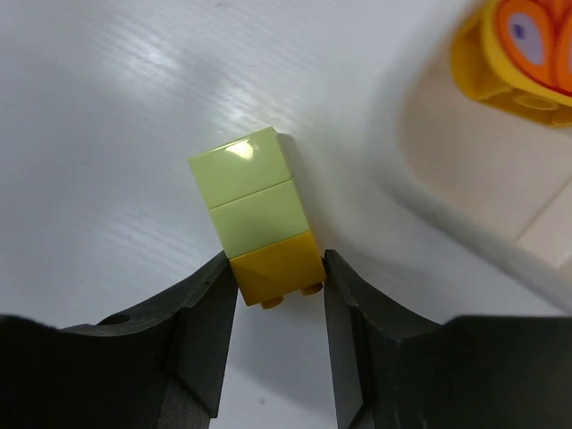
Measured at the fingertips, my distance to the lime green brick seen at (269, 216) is 1.2 inches.
